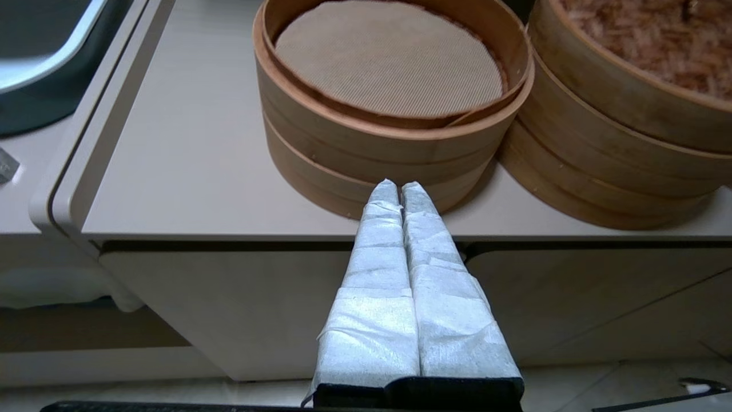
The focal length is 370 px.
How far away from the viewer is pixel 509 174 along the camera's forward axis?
1.414 ft

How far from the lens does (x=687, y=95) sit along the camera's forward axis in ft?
0.924

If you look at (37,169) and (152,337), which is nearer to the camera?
(37,169)

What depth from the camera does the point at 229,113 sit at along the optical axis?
1.407ft

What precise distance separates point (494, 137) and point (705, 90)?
167mm

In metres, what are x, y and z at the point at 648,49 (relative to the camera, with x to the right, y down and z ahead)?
(0.241, -0.138, 0.314)

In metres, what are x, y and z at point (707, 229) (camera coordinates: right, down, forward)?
(0.387, 0.021, 0.417)

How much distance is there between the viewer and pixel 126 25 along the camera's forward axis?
451mm

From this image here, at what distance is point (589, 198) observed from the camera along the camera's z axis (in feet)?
1.263

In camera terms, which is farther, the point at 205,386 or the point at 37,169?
the point at 205,386

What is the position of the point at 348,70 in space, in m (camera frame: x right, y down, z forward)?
(-0.017, -0.131, 0.345)

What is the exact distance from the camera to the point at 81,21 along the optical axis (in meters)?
0.411

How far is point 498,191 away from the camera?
1.372ft

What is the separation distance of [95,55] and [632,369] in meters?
1.481

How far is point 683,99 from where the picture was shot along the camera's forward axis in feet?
0.927

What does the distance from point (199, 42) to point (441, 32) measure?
1.020ft

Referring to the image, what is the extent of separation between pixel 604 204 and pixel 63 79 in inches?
23.03

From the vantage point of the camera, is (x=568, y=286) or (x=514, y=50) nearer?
(x=514, y=50)

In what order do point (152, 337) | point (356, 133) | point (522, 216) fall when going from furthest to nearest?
point (152, 337)
point (522, 216)
point (356, 133)

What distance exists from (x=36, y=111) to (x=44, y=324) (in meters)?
0.628

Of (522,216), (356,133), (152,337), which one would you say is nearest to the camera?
(356,133)

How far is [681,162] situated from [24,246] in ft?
2.034

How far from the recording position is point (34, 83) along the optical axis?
0.366 meters
